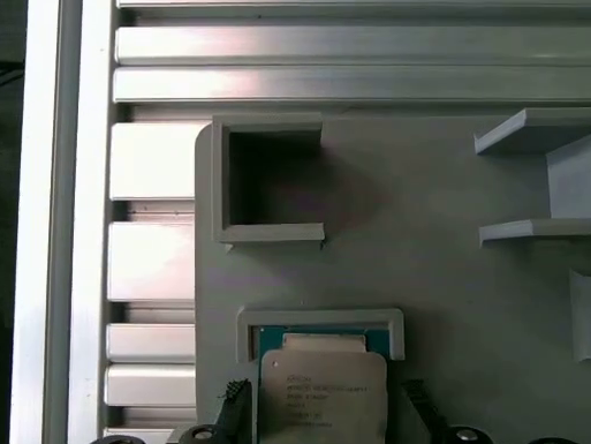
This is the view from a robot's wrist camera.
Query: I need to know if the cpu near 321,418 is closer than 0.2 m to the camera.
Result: yes
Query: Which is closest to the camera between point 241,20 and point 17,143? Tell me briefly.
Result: Point 241,20 is closer.
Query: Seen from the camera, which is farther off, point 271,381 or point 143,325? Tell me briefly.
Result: Point 143,325, by depth.
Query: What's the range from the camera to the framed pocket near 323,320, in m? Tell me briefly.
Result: I'd estimate 0.159 m.
